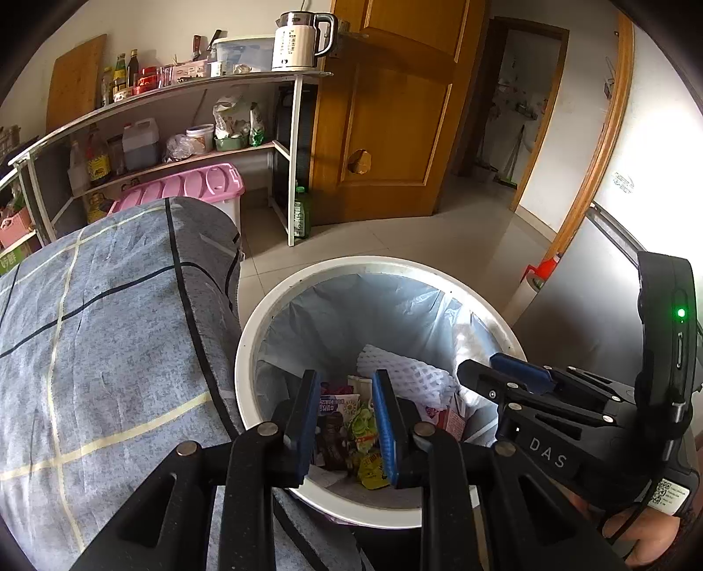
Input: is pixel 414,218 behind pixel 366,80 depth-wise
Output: yes
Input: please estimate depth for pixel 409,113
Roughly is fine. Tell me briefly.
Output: Looking through the camera, pixel 409,113 is about 982 mm away.
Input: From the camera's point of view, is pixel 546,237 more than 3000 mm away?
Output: no
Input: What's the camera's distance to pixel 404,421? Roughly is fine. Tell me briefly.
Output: The distance between the lens and pixel 404,421 is 85 mm.
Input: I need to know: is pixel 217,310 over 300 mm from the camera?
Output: no
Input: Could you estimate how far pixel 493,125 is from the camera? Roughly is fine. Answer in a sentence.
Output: In this image, the depth of pixel 493,125 is roughly 2159 mm.
